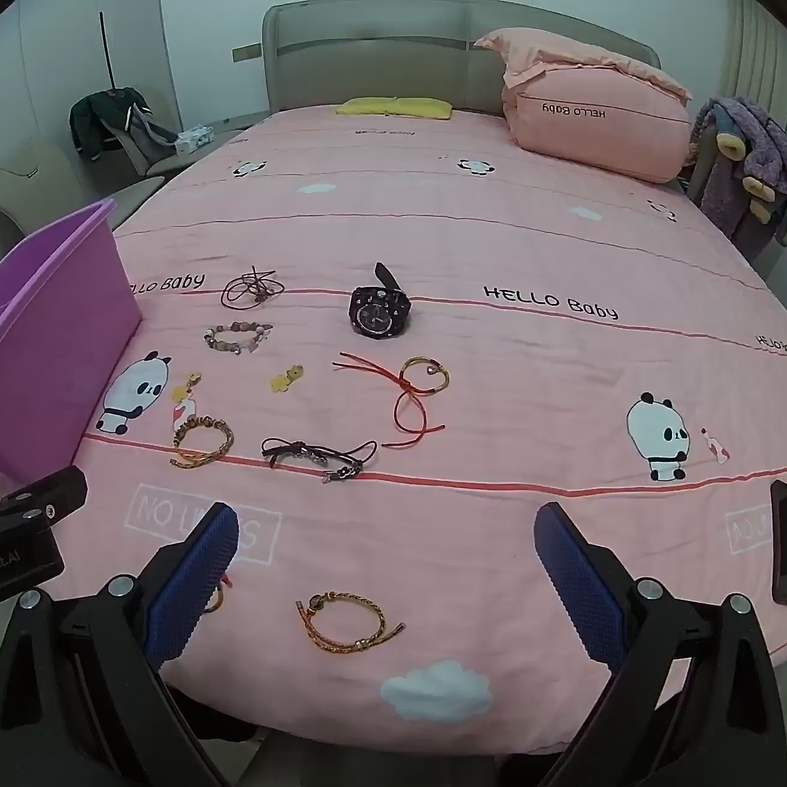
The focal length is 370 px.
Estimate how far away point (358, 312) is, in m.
0.393
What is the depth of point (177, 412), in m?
0.342
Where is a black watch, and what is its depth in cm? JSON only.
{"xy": [379, 310], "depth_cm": 38.7}
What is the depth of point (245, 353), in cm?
38.8
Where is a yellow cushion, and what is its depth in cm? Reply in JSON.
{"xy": [416, 108], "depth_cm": 113.3}
